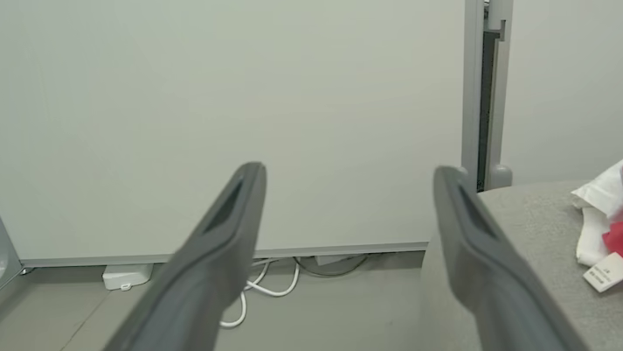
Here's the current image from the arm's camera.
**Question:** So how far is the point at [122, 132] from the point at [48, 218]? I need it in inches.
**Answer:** about 11.0 inches

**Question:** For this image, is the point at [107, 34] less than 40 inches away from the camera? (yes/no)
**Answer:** yes

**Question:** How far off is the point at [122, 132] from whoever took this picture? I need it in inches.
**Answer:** about 32.4 inches

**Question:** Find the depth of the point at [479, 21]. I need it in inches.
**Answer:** about 25.9 inches

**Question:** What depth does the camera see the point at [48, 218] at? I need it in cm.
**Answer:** about 93.3 centimeters

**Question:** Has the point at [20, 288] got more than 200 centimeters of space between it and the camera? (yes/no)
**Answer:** no

